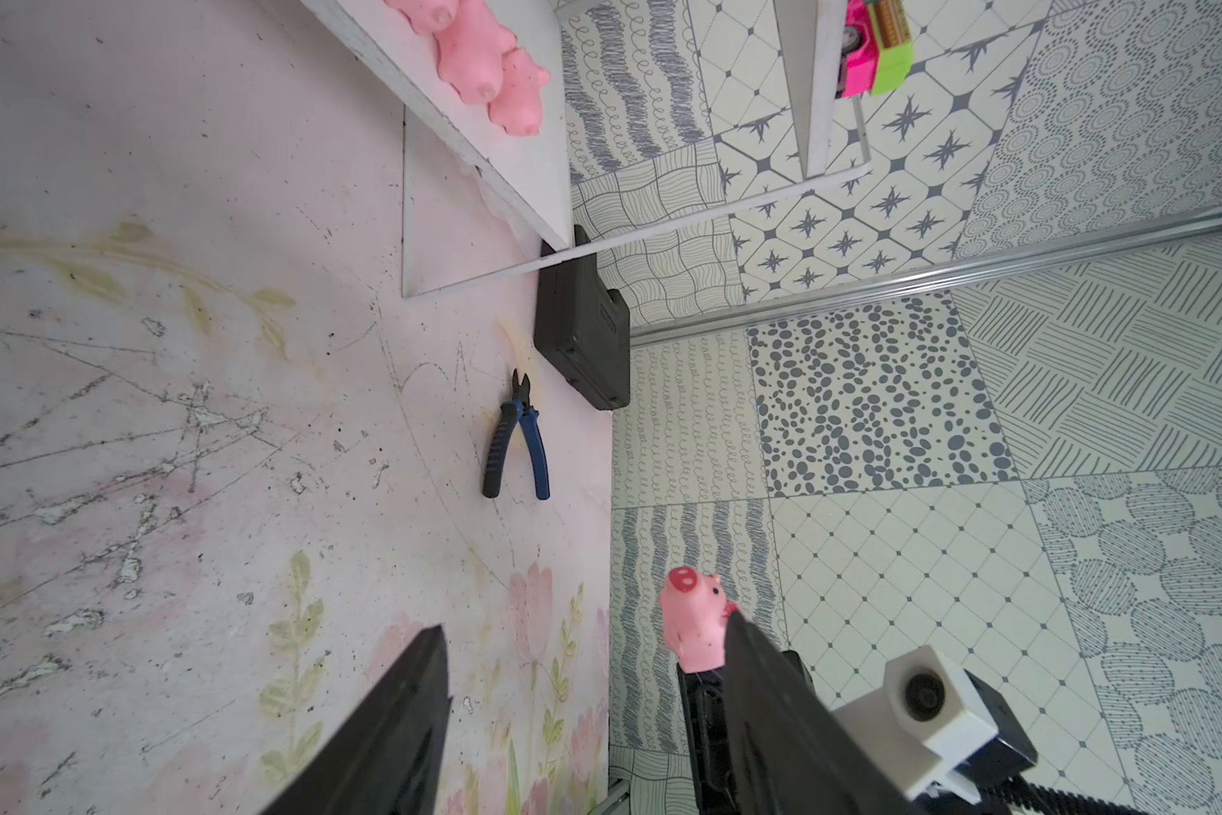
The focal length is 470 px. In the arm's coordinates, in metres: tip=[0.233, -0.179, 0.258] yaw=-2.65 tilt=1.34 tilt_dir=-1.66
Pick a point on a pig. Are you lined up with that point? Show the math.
Pig: pixel (517, 109)
Going straight down, the gripper lands at: (3, 651)
Offset right in the image ≈ 0.033 m
Offset up in the image ≈ 0.246 m
Image right, in the arm's axes = (cos(yaw), sin(yaw)) = (cos(-2.65), sin(-2.65)) = (-0.882, -0.472)
Image up, in the arm's axes = (-sin(yaw), cos(yaw)) = (0.472, -0.882)
Move = offset right * image right + offset up * image up = 0.033 * (-0.882, -0.472) + 0.246 * (0.472, -0.882) = (0.087, -0.233) m
Target = tip + move = (0.233, -0.179) + (0.087, -0.233) = (0.320, -0.412) m
Distance to move = sqrt(0.087^2 + (-0.233)^2) = 0.249 m
Lined up (within 0.02 m)? 0.249 >= 0.02, so no
